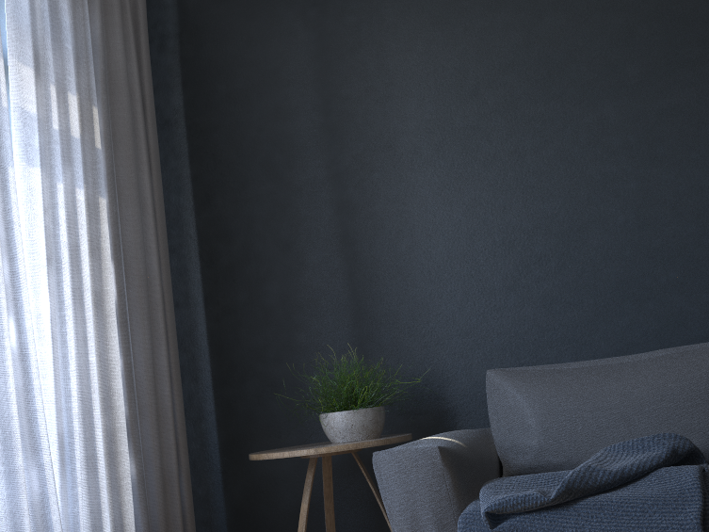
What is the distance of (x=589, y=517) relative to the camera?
2.20 metres

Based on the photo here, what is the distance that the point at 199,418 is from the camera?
3.61 metres

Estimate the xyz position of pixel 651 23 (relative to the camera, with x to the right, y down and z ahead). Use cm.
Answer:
(114, -93, 327)

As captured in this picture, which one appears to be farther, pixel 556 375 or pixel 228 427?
pixel 228 427

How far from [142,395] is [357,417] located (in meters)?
0.81

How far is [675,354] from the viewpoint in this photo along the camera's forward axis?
2813 mm

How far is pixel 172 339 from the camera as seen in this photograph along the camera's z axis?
3.30m

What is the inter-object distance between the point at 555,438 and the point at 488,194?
1037 mm

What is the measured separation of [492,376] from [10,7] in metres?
2.07

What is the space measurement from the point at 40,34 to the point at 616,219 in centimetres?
219

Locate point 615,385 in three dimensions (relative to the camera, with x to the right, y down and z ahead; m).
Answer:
(0.85, 0.39, 2.79)

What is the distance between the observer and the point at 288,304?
355 centimetres

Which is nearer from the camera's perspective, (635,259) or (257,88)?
(635,259)

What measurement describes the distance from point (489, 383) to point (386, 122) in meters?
1.21

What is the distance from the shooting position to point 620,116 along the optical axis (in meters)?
3.26

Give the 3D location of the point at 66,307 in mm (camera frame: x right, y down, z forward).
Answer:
(-929, 134, 2647)

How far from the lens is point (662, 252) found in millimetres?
3152

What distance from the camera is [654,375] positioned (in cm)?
277

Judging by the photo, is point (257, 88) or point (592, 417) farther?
point (257, 88)

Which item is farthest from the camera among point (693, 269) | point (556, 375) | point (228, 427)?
point (228, 427)

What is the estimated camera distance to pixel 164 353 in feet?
10.5

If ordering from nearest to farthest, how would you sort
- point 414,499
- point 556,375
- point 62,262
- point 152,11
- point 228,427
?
point 414,499 < point 62,262 < point 556,375 < point 228,427 < point 152,11

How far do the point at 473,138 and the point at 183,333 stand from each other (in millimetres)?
1510
